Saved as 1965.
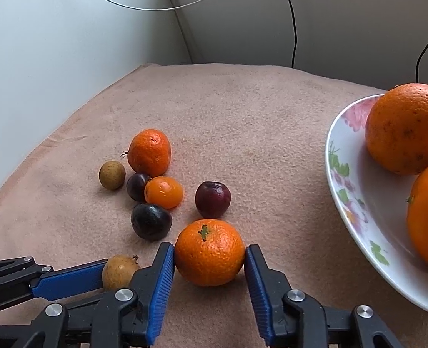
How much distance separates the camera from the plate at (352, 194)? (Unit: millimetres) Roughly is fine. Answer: 116 millimeters
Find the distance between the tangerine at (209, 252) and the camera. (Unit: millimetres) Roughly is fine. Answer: 105 millimeters
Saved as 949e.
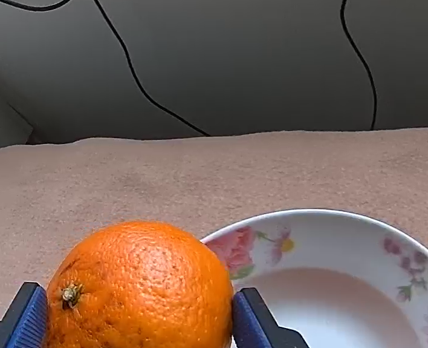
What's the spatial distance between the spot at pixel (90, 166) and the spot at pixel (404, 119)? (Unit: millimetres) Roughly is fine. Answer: 329 millimeters
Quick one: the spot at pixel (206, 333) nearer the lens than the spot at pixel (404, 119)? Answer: Yes
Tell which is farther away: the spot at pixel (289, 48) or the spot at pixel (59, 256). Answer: The spot at pixel (289, 48)
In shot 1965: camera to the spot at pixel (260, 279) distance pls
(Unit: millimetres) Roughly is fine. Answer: 87 millimeters
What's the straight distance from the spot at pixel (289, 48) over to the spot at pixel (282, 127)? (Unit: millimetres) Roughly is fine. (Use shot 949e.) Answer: 114 millimeters
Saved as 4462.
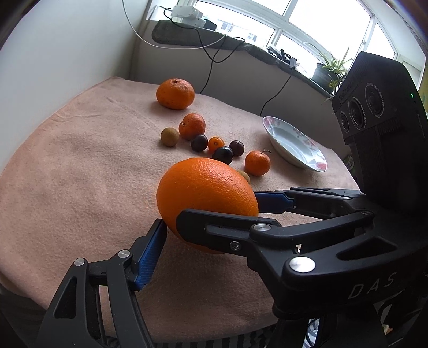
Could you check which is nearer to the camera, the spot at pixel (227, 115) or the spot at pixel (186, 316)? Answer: The spot at pixel (186, 316)
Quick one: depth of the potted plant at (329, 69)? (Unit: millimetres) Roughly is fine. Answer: 456 millimeters
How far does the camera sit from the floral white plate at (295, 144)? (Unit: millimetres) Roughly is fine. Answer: 368 millimeters
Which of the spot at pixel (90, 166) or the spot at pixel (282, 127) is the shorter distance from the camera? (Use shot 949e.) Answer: The spot at pixel (90, 166)
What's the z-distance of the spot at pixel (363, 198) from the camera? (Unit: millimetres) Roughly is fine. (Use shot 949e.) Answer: 199 millimeters
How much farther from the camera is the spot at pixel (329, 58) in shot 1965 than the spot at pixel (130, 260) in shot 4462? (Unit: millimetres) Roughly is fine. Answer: 277 millimeters
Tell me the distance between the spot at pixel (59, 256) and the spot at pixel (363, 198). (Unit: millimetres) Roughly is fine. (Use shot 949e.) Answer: 202 millimeters
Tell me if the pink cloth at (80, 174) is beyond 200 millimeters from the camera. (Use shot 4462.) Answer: No
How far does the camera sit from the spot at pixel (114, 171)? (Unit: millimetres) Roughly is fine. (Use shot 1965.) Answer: 195 millimeters
